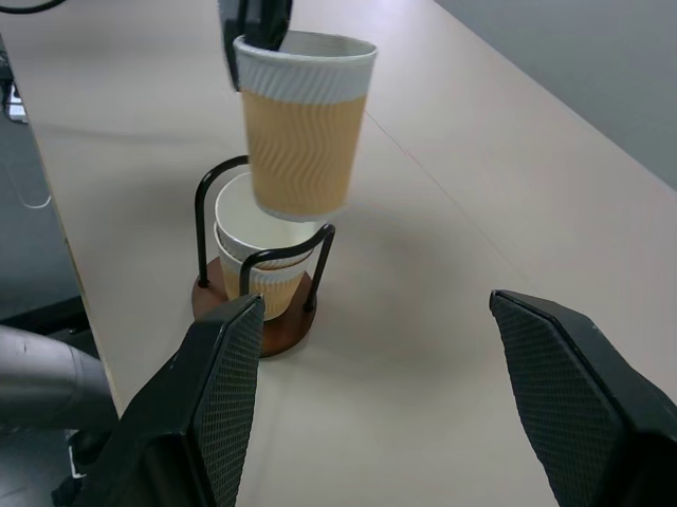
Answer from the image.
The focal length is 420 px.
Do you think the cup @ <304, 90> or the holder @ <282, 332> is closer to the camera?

Going with the cup.

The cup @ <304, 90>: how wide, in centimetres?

My estimate is 5.9 centimetres.

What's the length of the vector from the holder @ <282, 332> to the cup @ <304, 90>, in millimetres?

212 millimetres or so.

